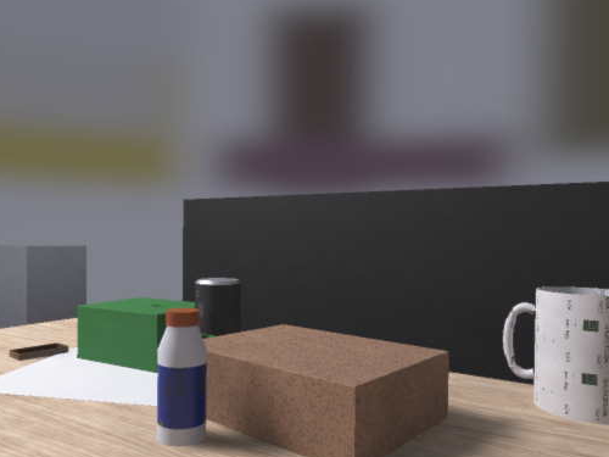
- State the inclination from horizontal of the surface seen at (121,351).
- 90 degrees
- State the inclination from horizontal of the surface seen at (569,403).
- 89 degrees
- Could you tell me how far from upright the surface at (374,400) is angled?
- 0 degrees
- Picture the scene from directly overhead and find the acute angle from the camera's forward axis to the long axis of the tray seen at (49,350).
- 36 degrees
